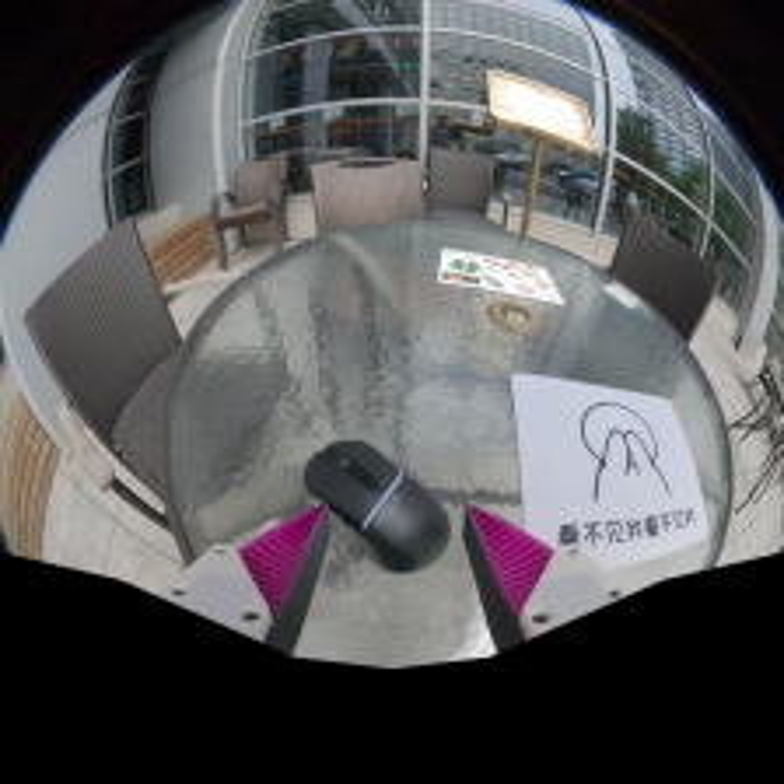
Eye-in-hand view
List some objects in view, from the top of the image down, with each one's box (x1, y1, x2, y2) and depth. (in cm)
- wicker chair: [430, 147, 494, 224], 197.7 cm
- wicker chair: [210, 150, 287, 270], 219.7 cm
- wicker chair: [312, 158, 427, 234], 109.4 cm
- wooden bench: [147, 214, 217, 287], 205.4 cm
- colorful printed card: [438, 248, 564, 304], 49.5 cm
- beige ring: [486, 301, 539, 336], 40.5 cm
- white paper with drawing: [511, 374, 707, 570], 22.9 cm

